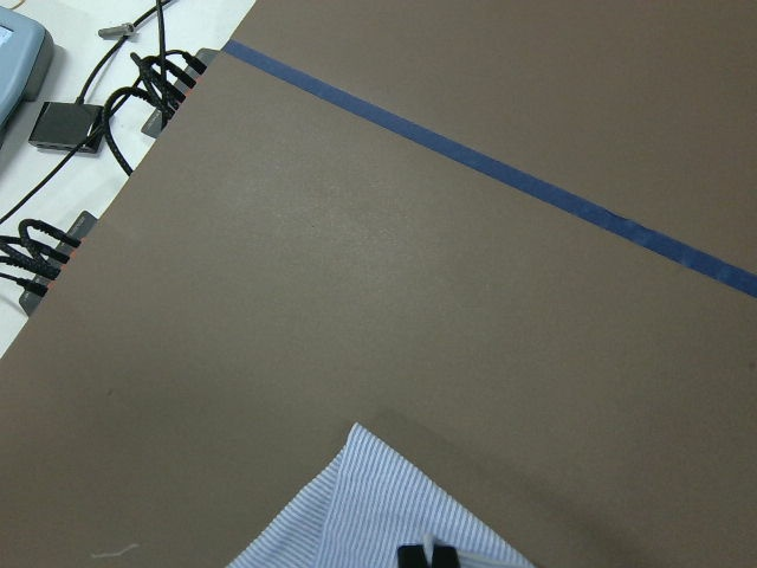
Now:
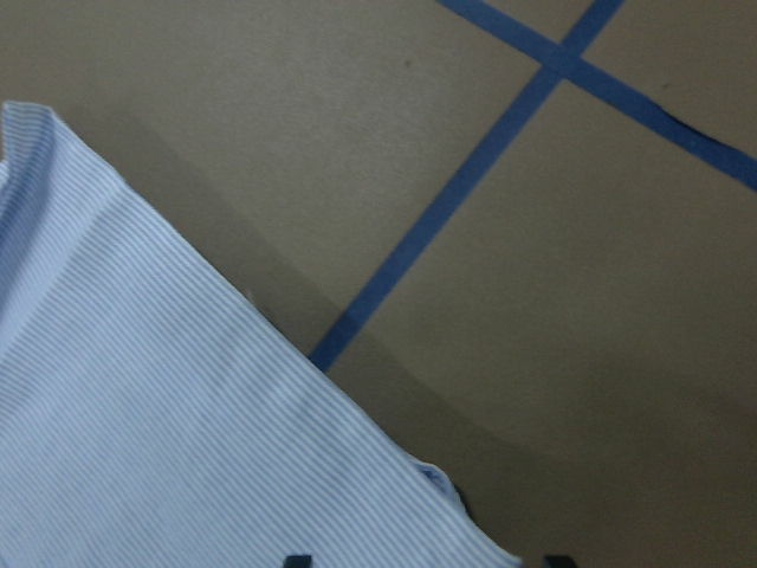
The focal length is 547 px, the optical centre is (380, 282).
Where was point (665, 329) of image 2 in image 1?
out of view
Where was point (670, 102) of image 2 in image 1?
out of view
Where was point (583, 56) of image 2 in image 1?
out of view
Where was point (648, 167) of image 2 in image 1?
out of view
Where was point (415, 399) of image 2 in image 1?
out of view
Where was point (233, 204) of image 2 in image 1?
[598, 520]
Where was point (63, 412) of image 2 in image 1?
out of view
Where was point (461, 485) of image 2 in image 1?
out of view
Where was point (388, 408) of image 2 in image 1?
out of view
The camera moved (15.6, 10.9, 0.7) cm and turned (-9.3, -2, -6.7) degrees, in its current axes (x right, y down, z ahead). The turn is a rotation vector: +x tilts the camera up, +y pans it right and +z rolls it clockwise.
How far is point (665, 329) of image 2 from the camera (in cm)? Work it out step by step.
Same point in image 1: out of view, so can't triangulate
Estimated depth ≈ 19.1 cm
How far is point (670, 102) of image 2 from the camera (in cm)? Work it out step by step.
Same point in image 1: out of view, so can't triangulate
Estimated depth ≈ 20.3 cm
